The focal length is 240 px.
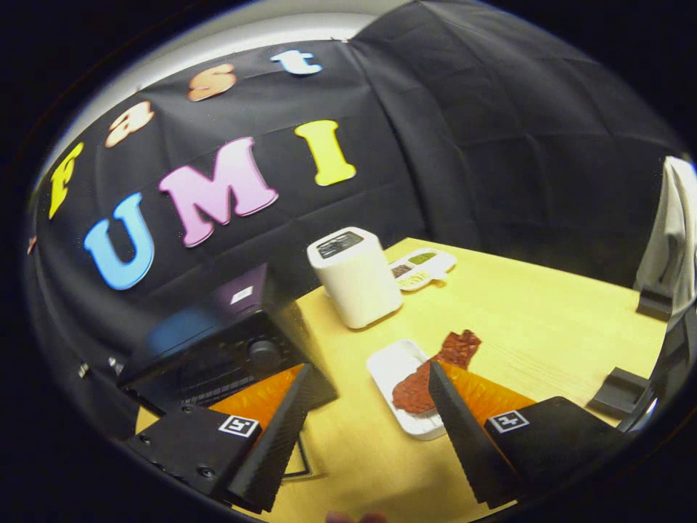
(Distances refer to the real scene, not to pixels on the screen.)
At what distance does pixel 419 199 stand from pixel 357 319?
0.803m

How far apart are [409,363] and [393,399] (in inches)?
2.75

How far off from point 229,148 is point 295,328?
0.755 m

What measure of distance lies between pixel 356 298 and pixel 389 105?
3.321 feet

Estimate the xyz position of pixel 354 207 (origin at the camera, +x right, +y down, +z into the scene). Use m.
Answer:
(0.021, -0.237, 0.886)

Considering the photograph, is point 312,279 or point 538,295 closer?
point 538,295

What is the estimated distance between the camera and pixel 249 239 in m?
0.743

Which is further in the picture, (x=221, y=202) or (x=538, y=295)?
(x=221, y=202)

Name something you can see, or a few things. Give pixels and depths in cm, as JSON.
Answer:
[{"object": "small white tray", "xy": [393, 367], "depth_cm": 26.7}, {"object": "yellow bench", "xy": [549, 305], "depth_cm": 26.7}]

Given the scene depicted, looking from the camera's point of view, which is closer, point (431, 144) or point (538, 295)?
point (538, 295)

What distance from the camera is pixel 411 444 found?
0.572ft

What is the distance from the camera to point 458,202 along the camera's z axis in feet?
2.997

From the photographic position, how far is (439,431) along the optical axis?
161 mm

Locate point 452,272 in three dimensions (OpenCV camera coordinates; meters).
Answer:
(0.229, 0.027, 0.490)

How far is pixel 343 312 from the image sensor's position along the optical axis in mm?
415

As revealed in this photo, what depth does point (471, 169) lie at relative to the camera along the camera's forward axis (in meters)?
0.787

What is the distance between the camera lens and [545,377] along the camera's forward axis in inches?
6.67

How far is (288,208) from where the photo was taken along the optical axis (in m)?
0.787
